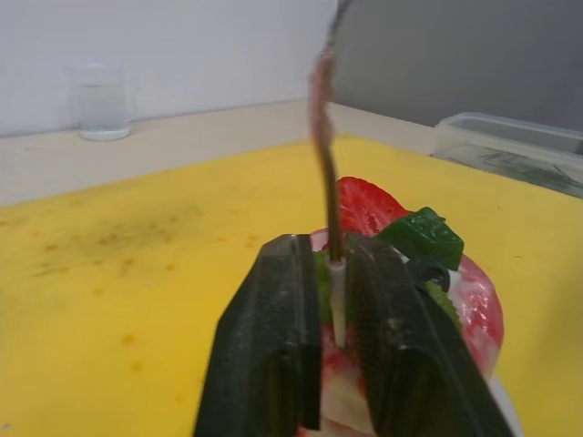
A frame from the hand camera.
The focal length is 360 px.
Query: distance camera the green leaf @ [421, 237]
Reply in plain English.
Result: It's roughly 11.0 centimeters from the lens.
Query: Which object lies further away from the lens, the strawberry @ [365, 208] or the spot at [266, 265]? Reply in plain English.
Result: The strawberry @ [365, 208] is farther.
Query: Tell me the distance from the camera to the spot at [99, 142]. Reply in plain English.
Result: Around 45.8 centimeters.
Query: Need the closer of the spot at [55, 127] and the spot at [150, 365] to the camera. Reply in plain English.
Result: The spot at [150, 365] is closer to the camera.
Query: In this picture, how far from the camera is the spot at [470, 157]? Reply in plain English.
Result: It's 46.6 centimeters away.
